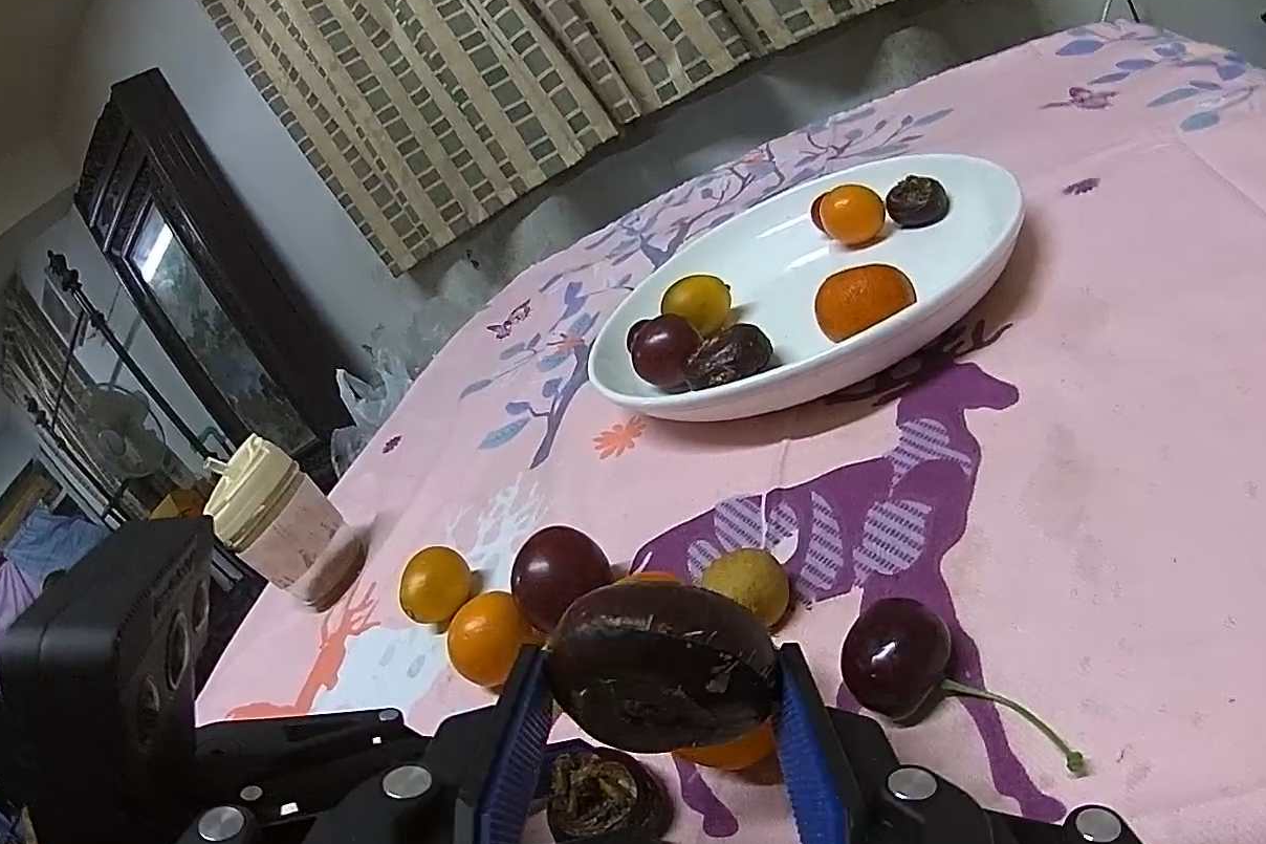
Width-wise, the dark brown wrinkled fruit at (649, 666) comes in at 4.1cm.
As the crow flies, the smaller dark fruit at (742, 349) to the white oval dish at (771, 255) is 16.2cm.
The z-distance from the camera to the smaller dark fruit at (742, 349) is 28.1cm.
By my estimate, the dark brown wrinkled fruit at (649, 666) is 10.5cm from the camera.
